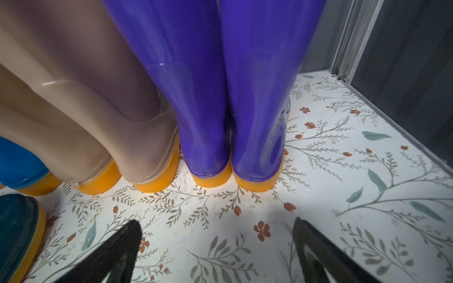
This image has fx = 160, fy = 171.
What's the fingertip-to-target distance if the target is the purple boot near (x=268, y=30) (m)? Leave out the unit.
0.104

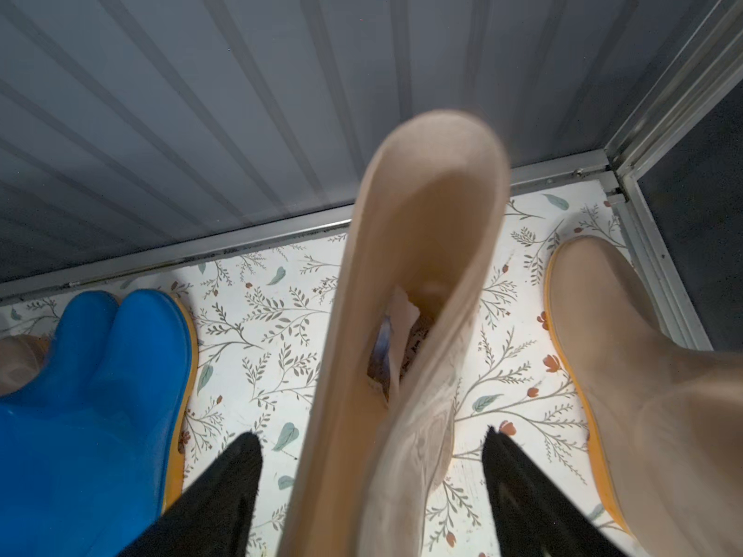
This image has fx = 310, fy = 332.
What's the fingertip-to-target distance if the target is the beige boot near (x=713, y=428) (m)? Leave out the unit.
0.196

